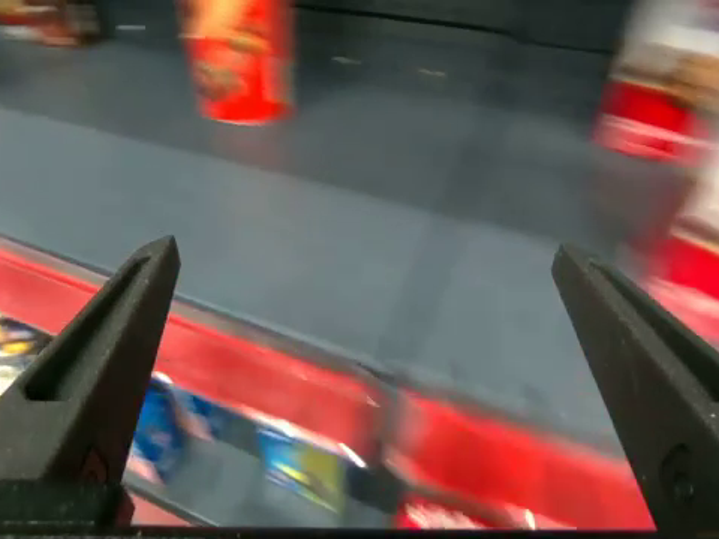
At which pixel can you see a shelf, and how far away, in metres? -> (459,270), 0.26 m
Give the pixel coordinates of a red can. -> (238,60)
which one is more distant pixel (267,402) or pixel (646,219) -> Pixel (646,219).
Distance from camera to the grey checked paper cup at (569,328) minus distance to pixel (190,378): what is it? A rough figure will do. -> Not in the image.
